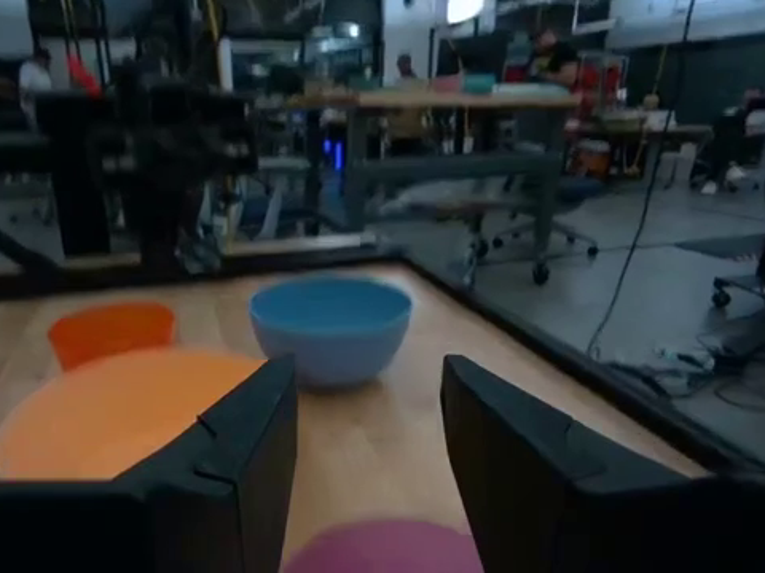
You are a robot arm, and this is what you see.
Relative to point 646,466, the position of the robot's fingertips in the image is higher.
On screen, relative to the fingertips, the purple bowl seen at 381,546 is lower.
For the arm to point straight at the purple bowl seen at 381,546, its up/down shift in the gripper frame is 0.19 m down.
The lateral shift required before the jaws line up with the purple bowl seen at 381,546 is 0.03 m to the right.
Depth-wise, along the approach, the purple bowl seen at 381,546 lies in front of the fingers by 0.13 m.
